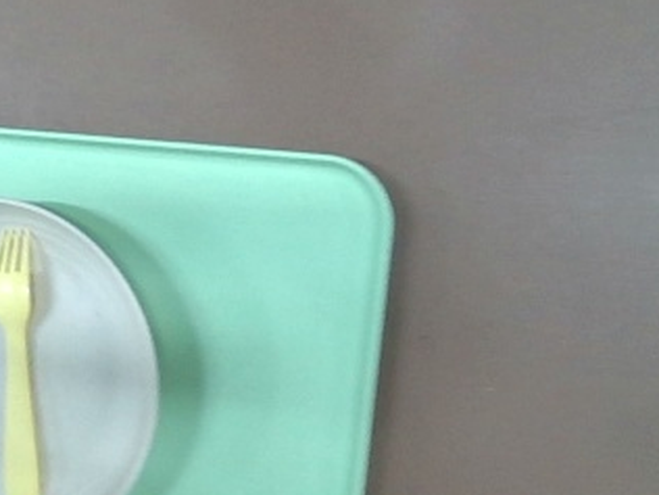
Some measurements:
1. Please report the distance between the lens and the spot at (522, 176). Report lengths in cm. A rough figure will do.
Somewhere near 40 cm.
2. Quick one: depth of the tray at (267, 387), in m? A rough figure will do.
Close to 0.42 m.
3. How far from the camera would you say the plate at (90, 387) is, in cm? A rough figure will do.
About 44 cm.
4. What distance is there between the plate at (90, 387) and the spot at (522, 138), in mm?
roughly 261 mm
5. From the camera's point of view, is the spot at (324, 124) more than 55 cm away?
no
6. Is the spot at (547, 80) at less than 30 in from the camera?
yes
